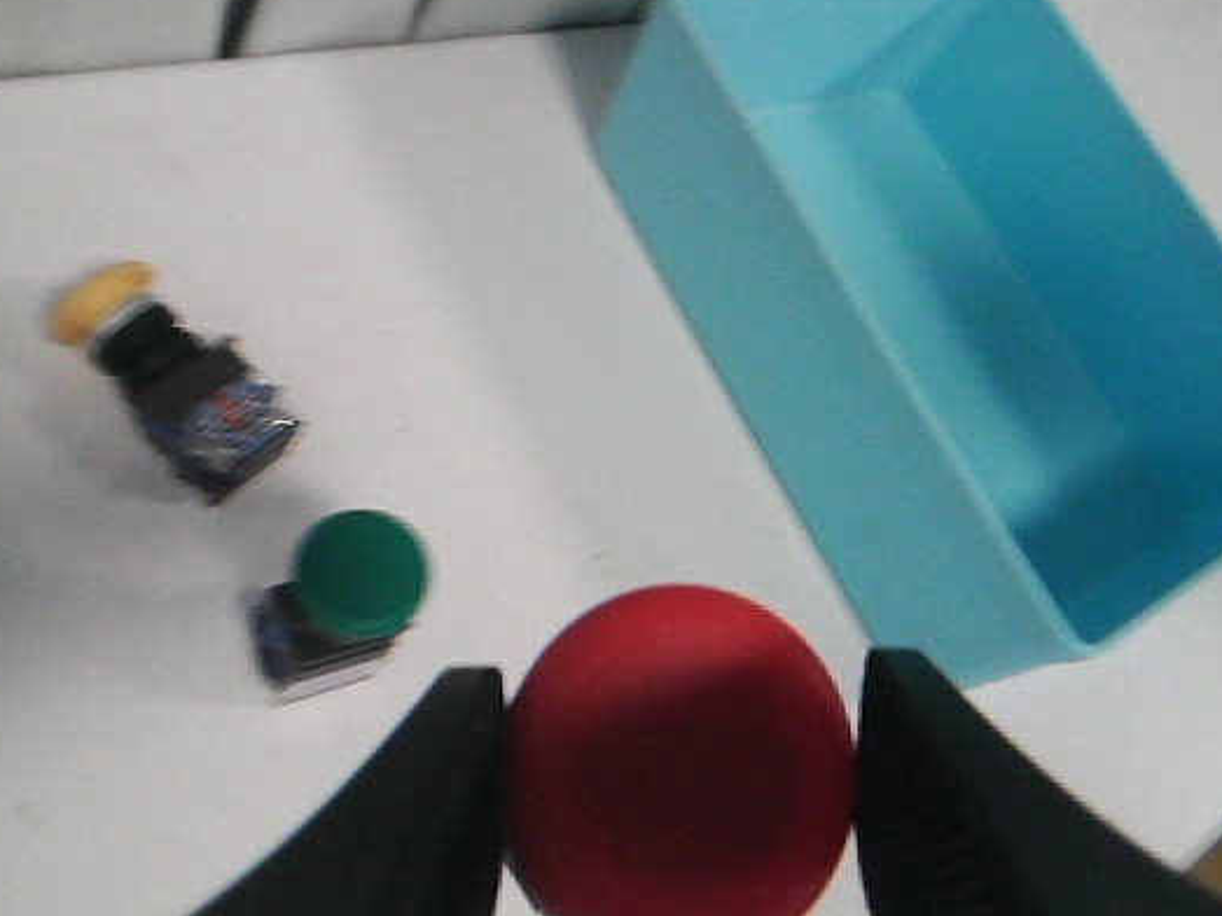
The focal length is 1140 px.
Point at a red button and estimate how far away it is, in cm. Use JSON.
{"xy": [681, 776], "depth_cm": 11.3}
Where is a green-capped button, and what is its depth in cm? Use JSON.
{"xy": [353, 594], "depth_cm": 32.0}
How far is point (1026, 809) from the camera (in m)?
0.085
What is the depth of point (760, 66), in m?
0.551
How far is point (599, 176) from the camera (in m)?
0.533
